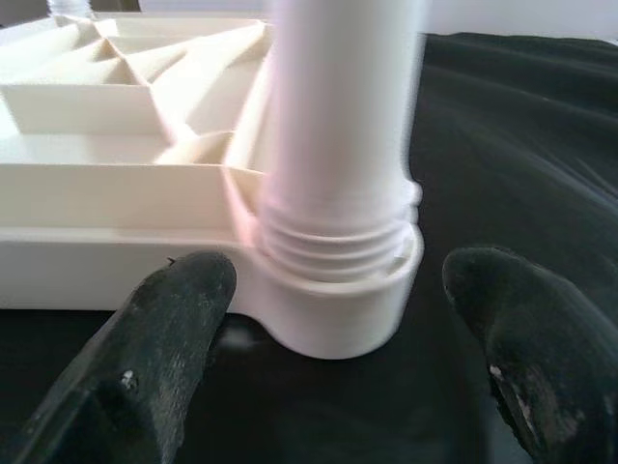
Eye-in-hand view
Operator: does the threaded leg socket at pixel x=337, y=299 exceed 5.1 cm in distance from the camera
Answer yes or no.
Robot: yes
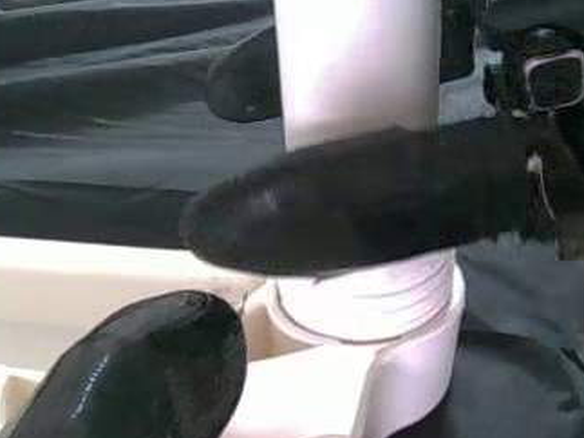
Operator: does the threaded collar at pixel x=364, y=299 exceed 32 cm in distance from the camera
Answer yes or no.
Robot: no
